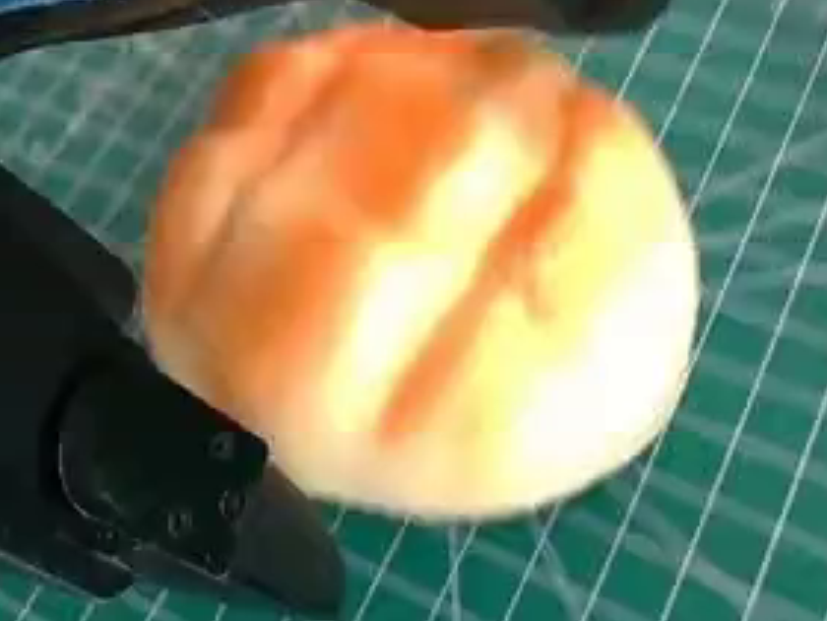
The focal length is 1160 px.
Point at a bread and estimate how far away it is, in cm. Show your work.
Pixel: (426, 258)
Edge pixels: (148, 245), (695, 299)
Size in pixels = sqrt((695 - 148)^2 + (299 - 245)^2) = 550 px
Physical size ≈ 7.6 cm
Depth = focal length * physical size / size in pixels = 1160 * 7.6 / 550 = 16.0 cm
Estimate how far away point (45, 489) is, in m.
0.088
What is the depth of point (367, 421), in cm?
14.4
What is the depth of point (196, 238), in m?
0.157
